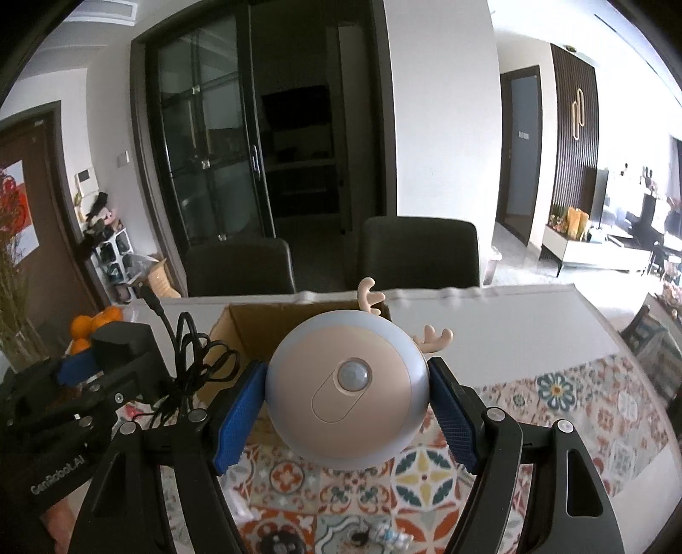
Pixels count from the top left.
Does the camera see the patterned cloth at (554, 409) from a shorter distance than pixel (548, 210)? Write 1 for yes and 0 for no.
1

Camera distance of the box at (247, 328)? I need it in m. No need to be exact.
That's 0.39m.

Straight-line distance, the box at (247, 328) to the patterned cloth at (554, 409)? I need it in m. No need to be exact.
0.54m or so.

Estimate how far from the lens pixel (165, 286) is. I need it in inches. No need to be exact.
The depth is 63in.

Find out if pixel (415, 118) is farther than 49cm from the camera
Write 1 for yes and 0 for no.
1

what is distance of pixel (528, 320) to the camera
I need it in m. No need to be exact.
Depth: 0.50m.

